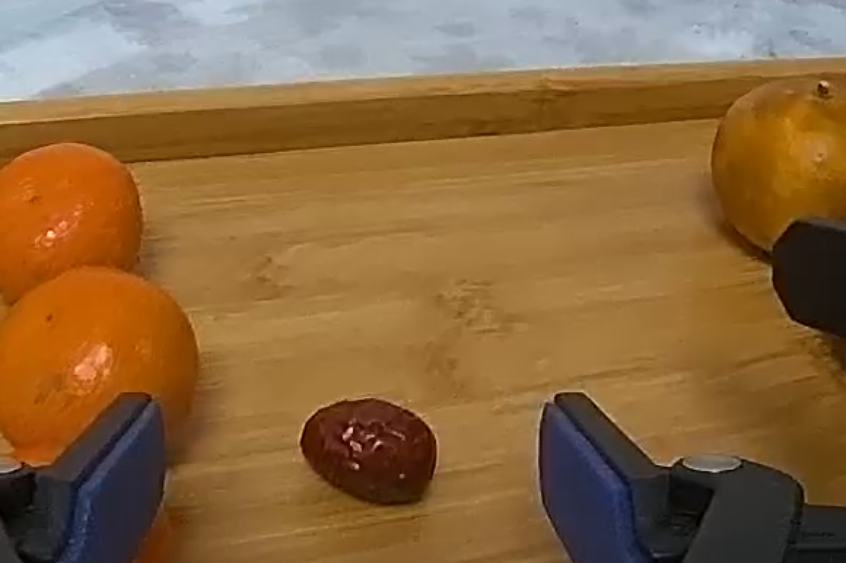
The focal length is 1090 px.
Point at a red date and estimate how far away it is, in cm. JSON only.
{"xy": [369, 449], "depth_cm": 20.0}
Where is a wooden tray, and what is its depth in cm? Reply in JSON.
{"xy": [436, 296], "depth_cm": 26.5}
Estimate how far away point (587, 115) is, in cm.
34.2
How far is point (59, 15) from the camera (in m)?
0.408
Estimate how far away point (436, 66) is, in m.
0.407
